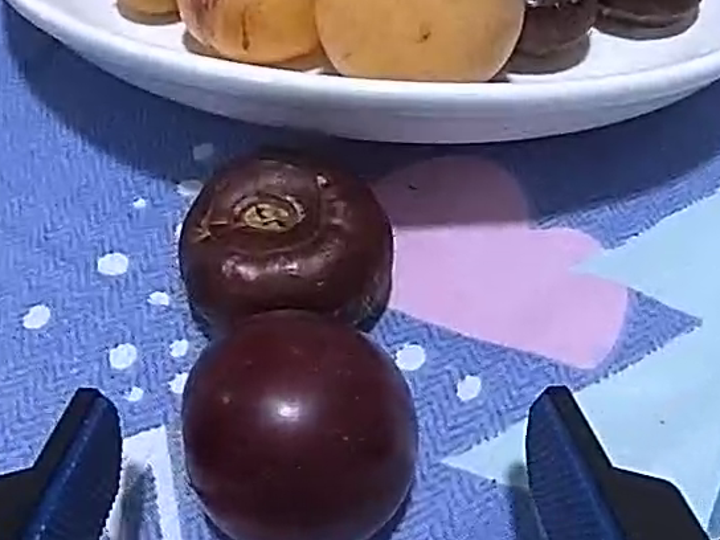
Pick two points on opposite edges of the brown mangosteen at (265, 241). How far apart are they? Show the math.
Physical size ≈ 4.1 cm
Opposite edges: (177, 243), (392, 240)
Apparent size = √((392 − 177)² + (243 − 240)²) = 215 px
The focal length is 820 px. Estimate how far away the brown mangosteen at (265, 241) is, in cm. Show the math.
Depth = focal length × physical size / apparent size = 820 × 4.1 / 215 = 15.6 cm
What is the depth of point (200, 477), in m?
0.120
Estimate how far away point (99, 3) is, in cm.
22.4
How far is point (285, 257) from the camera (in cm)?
15.0
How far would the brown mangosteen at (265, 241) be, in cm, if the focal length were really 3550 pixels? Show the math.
Depth = focal length × physical size / apparent size = 3550 × 4.1 / 215 = 67.7 cm
